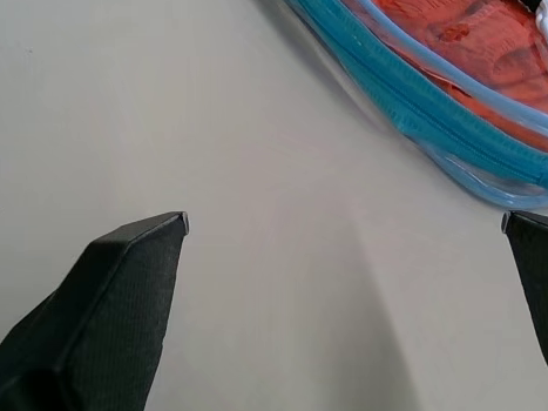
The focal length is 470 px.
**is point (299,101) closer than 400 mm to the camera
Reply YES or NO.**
YES.

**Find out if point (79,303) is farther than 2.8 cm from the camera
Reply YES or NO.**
YES.

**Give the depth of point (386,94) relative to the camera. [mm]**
195 mm.

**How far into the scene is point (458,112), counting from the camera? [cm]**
17.5 cm.

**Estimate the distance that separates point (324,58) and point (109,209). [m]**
0.127 m.

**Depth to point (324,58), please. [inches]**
8.7 in.

